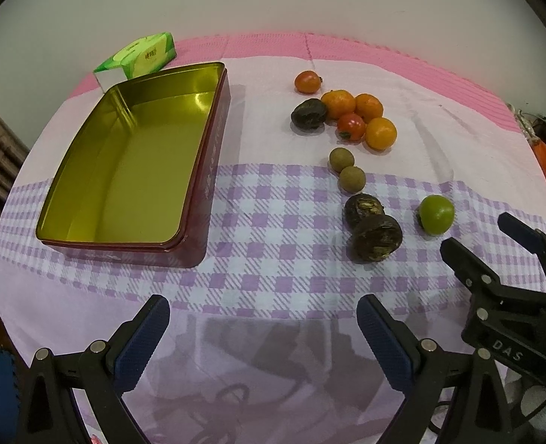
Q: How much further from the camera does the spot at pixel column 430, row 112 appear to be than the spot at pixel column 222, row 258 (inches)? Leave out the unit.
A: 3.5
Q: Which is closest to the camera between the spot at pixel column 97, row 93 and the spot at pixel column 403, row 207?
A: spot at pixel column 403, row 207
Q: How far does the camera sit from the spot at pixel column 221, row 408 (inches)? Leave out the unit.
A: 5.1
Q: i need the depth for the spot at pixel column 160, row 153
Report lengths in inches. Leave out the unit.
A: 9.0
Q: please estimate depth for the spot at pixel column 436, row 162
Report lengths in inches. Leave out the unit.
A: 9.0
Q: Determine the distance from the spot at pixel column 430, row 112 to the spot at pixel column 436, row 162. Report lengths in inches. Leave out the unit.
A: 4.4
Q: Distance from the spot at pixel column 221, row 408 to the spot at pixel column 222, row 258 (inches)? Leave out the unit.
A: 4.8
